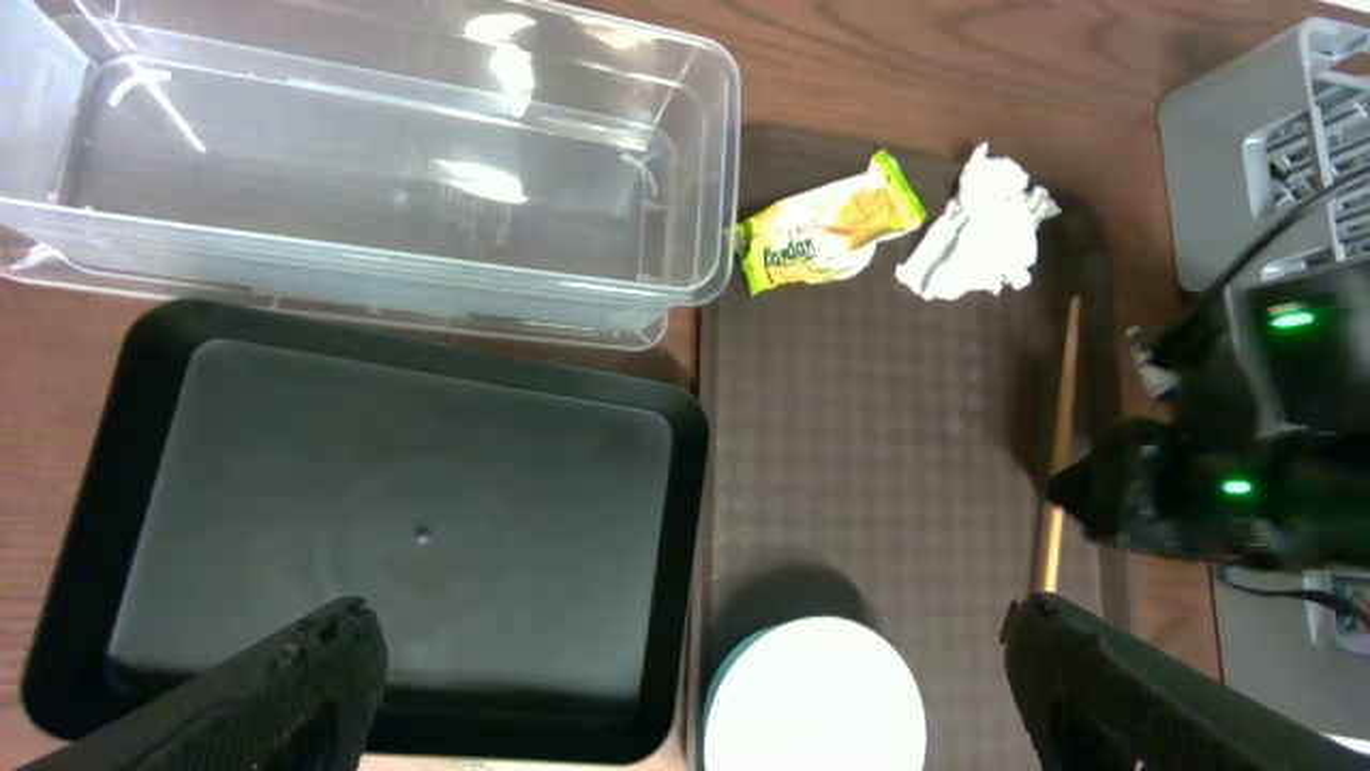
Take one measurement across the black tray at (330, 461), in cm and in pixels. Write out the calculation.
True size: about 27.6 cm
Edges: (76, 513), (688, 586)
Size in pixels = sqrt((688 - 76)^2 + (586 - 513)^2) = 616 px
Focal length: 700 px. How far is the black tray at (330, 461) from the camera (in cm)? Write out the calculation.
Depth = focal length * true size / size in pixels = 700 * 27.6 / 616 = 31.4 cm
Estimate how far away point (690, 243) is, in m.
0.364
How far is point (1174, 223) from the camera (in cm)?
52.9
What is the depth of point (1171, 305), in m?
0.519
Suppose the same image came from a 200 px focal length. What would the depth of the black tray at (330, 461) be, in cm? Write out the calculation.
Depth = focal length * true size / size in pixels = 200 * 27.6 / 616 = 9.0 cm
